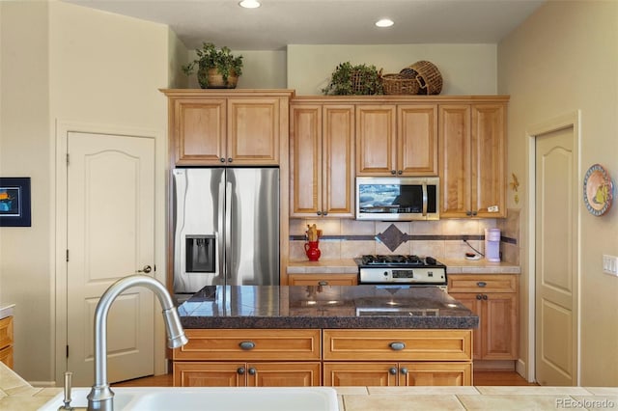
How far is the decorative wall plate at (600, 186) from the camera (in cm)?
284.4
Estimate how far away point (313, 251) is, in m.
4.457
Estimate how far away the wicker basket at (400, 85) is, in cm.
435.9
